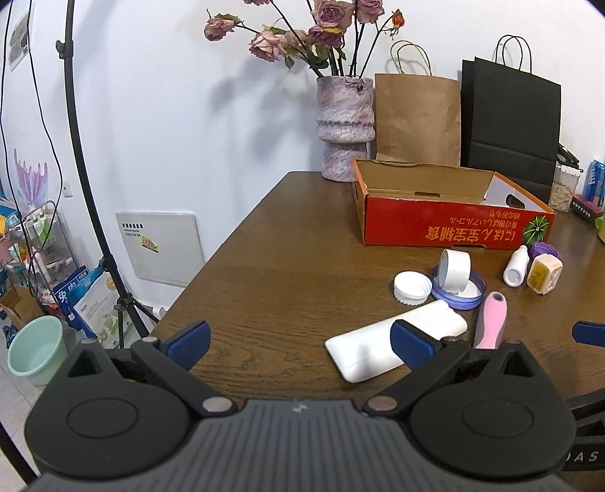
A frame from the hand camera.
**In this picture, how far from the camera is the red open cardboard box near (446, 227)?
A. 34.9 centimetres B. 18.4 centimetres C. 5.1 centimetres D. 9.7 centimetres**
A

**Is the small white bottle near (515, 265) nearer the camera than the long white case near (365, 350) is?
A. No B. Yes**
A

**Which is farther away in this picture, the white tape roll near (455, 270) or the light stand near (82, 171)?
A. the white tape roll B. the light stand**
B

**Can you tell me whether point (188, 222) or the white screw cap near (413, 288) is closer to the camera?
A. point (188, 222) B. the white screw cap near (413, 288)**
B

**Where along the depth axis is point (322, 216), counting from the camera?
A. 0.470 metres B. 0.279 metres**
A

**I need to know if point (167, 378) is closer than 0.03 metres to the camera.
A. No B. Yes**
A

